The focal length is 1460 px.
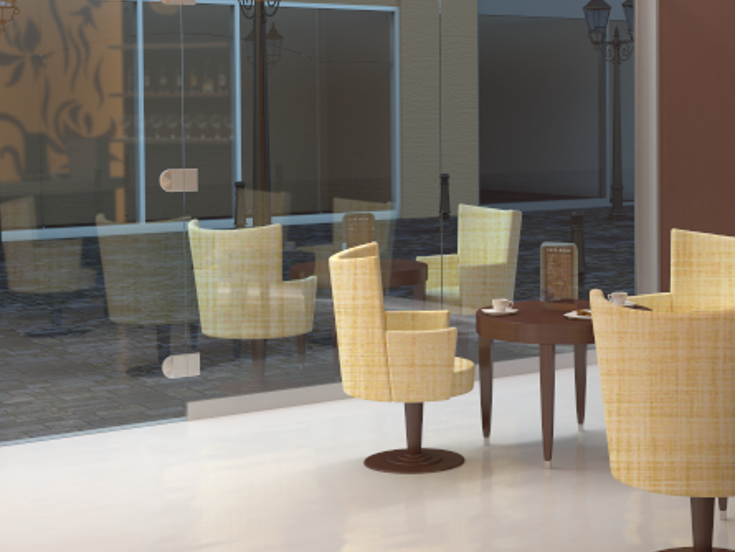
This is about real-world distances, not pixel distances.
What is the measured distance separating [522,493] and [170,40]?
3.15 meters

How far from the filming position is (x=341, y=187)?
8.49m

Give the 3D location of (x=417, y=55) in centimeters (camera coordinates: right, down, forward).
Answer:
(29, -131, 866)

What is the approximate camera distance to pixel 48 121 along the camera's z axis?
7.62m

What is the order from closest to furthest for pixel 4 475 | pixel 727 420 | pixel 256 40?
1. pixel 727 420
2. pixel 4 475
3. pixel 256 40

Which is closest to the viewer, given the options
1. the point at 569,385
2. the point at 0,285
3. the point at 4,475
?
the point at 4,475

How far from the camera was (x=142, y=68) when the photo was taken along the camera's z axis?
7.84 m

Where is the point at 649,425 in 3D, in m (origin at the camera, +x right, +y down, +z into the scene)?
(0.97, 0.51, 5.01)

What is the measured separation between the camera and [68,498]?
261 inches

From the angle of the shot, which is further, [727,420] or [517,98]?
[517,98]

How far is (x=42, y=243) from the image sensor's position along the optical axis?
7674 mm

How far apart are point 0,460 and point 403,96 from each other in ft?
9.91

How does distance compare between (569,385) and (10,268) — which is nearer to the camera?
(10,268)

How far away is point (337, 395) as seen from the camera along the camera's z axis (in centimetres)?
860

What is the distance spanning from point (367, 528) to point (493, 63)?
3.81 metres

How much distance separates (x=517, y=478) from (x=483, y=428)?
687 mm

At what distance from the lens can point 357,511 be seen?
6.26m

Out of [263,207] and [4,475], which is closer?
[4,475]

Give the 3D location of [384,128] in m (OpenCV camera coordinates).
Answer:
(0.10, -0.87, 8.60)

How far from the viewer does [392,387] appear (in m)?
6.72

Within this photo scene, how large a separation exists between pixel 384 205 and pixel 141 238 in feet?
4.86

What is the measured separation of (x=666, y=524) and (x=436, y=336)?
138cm

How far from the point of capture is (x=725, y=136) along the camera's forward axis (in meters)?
9.00
